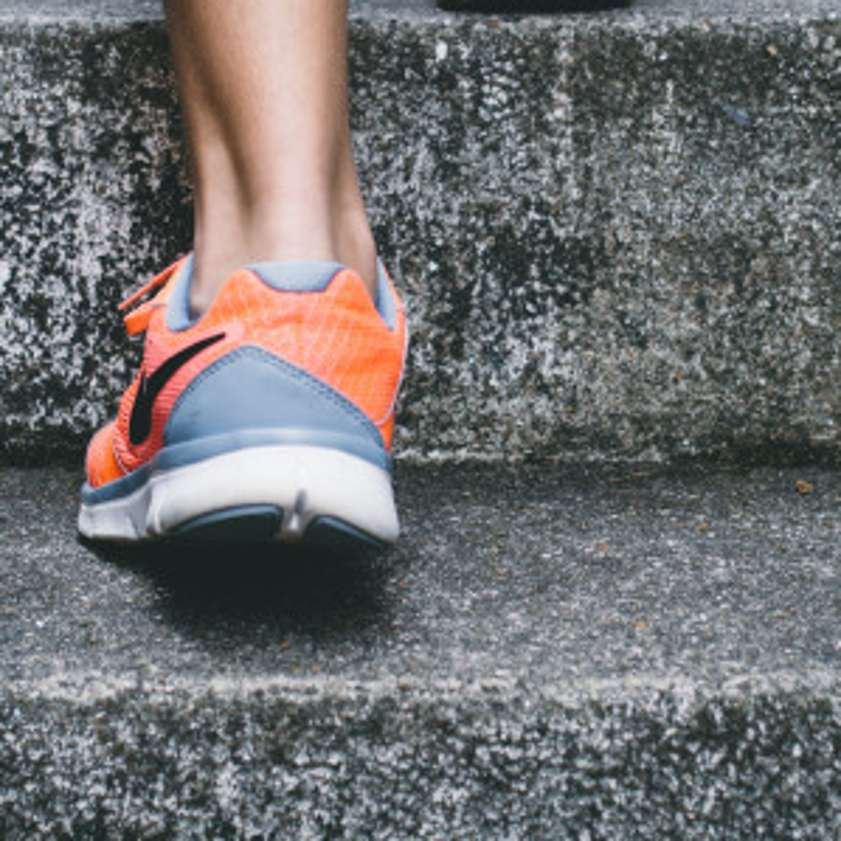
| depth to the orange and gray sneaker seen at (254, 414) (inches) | 21.7 |
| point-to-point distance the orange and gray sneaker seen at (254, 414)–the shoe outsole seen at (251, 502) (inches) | 1.1 |
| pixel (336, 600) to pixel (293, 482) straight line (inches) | 2.4 |
